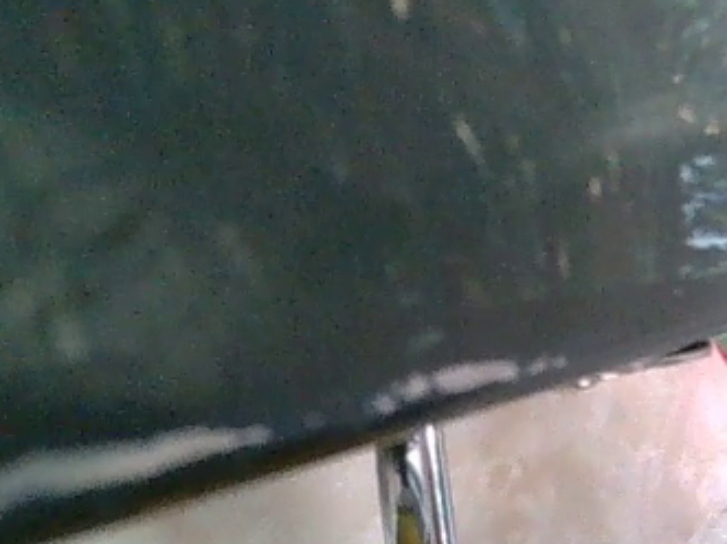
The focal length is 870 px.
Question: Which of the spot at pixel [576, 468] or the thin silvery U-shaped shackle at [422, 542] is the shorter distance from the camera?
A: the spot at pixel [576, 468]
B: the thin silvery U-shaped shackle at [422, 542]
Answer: B: the thin silvery U-shaped shackle at [422, 542]

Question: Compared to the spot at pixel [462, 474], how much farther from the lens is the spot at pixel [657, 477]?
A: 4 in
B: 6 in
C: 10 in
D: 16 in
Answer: A: 4 in

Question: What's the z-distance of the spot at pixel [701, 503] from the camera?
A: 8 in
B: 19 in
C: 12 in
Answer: C: 12 in

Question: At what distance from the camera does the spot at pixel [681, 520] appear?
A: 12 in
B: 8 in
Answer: A: 12 in

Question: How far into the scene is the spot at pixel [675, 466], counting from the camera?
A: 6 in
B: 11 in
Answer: B: 11 in

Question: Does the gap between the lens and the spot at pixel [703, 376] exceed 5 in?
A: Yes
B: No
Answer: A: Yes

